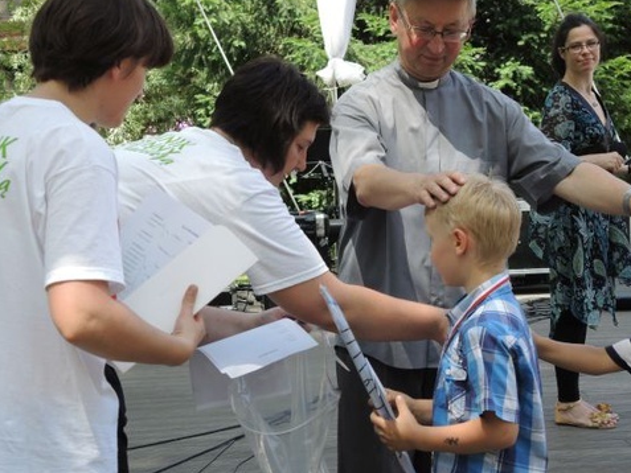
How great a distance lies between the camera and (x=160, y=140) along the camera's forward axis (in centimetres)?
315

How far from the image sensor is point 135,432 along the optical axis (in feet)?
23.6

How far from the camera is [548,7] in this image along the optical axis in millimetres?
18275

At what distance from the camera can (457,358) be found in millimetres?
2829

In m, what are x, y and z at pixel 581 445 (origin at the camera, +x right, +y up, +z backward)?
(1.35, -1.07, -6.52)

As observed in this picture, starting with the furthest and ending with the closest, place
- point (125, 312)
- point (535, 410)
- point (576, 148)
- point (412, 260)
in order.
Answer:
1. point (576, 148)
2. point (412, 260)
3. point (535, 410)
4. point (125, 312)

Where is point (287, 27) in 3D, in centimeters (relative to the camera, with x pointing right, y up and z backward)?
(-43, 325, -1983)

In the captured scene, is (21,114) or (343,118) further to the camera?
(343,118)

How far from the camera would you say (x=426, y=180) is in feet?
9.70

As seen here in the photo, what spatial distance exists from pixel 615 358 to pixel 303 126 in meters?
1.10

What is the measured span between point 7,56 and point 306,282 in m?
34.3

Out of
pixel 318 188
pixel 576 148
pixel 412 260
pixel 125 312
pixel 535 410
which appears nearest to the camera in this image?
pixel 125 312

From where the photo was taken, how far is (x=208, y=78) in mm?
20741

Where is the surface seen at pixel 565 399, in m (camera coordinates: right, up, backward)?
(1.35, -0.88, -6.93)

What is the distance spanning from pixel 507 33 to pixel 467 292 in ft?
55.0

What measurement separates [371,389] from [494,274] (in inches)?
17.0

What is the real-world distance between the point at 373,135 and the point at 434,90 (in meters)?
0.25

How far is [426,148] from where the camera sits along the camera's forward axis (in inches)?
139

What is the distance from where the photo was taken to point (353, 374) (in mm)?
3600

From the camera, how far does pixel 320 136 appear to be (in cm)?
1306

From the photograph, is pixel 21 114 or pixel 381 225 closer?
pixel 21 114

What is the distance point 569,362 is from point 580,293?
3.25 m

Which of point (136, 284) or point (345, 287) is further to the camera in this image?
point (345, 287)
